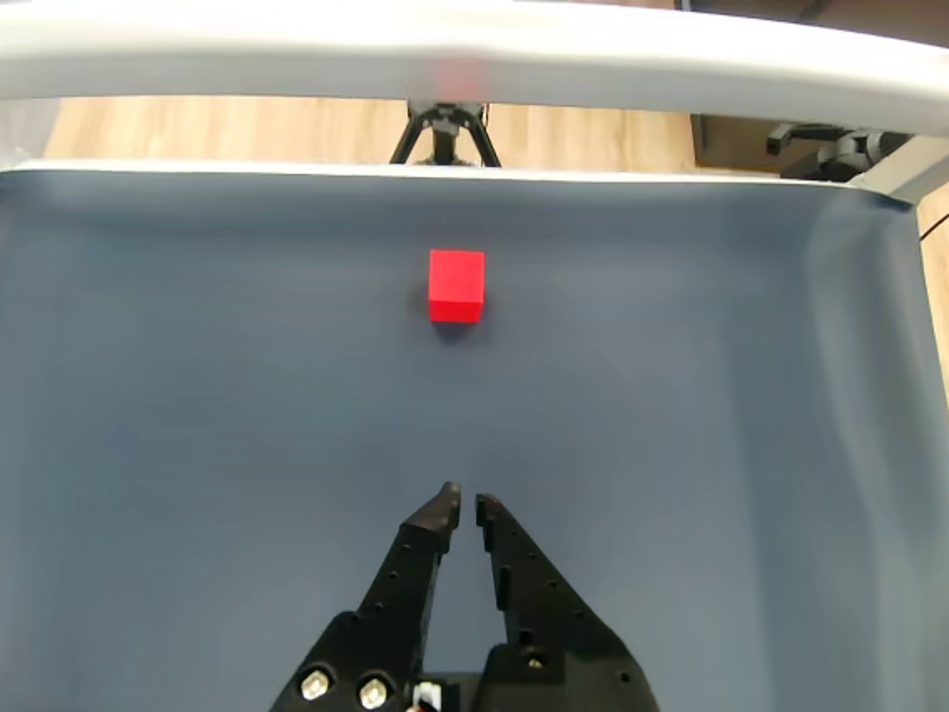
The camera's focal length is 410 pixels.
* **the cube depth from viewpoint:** 8.7 inches
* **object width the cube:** 1.2 inches
